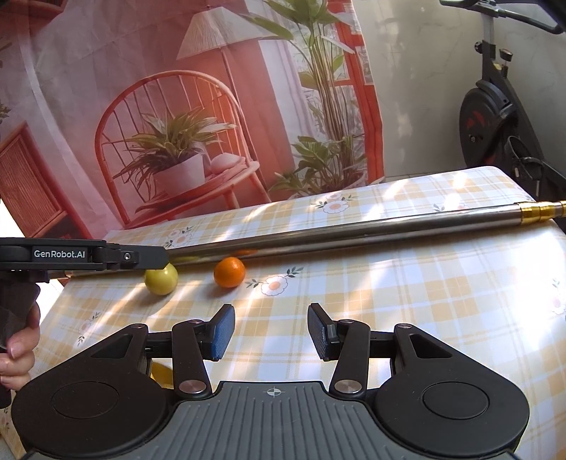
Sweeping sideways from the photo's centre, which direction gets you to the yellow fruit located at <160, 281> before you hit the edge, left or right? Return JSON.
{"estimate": "left"}
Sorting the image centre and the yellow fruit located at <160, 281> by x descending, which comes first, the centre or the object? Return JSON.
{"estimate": "the centre"}
